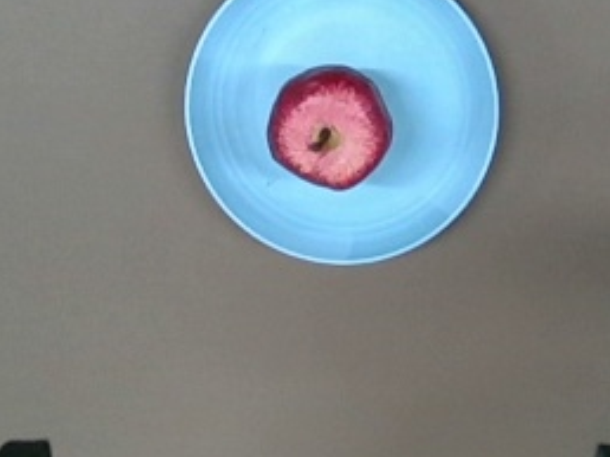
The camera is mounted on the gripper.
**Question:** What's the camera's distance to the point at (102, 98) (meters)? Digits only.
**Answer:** 0.618

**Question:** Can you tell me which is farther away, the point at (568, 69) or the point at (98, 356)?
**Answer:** point at (98, 356)

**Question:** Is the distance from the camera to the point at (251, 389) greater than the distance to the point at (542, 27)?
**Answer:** Yep

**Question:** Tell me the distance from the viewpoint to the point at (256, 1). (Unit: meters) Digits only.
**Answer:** 0.574

